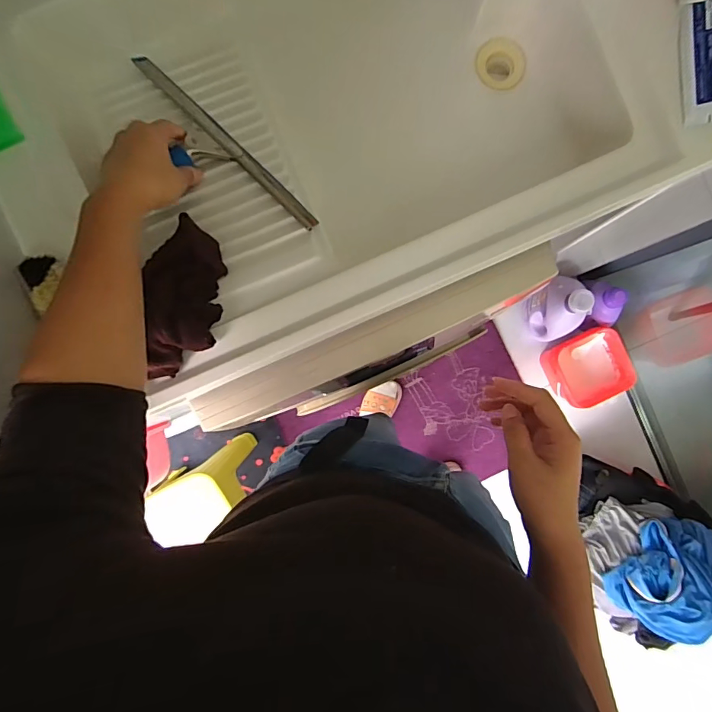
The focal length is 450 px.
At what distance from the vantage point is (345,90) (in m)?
0.79

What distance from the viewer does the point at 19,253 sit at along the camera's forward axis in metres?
0.55

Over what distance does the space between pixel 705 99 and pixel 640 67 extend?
83 mm

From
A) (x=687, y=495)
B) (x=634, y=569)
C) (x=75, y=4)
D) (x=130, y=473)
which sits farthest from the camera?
(x=687, y=495)

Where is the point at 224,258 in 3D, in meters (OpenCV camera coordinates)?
(-0.155, -0.115, 0.559)

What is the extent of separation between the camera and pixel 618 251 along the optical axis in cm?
112.2

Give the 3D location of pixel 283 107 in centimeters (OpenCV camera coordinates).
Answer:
(-11.9, -42.0, 79.4)

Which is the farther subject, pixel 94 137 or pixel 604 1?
pixel 94 137

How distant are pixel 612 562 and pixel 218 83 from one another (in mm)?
1493

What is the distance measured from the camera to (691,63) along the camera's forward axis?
0.49 metres

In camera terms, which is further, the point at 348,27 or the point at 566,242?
the point at 566,242

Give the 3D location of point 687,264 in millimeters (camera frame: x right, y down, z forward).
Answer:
(1027, -280, 1300)

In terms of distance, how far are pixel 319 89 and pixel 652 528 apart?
1.40 m

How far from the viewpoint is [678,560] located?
3.749 feet

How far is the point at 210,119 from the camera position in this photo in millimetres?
608

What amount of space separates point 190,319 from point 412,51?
0.57 meters

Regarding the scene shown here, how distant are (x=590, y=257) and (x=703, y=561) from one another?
917 millimetres

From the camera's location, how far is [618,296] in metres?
1.25

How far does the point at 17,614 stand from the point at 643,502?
1.59 m

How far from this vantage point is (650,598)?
1151 millimetres

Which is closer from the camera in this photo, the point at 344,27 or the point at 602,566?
the point at 344,27

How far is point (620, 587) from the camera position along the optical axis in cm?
120.4

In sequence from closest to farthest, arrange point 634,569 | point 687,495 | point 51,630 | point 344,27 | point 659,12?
point 51,630 < point 659,12 < point 344,27 < point 634,569 < point 687,495
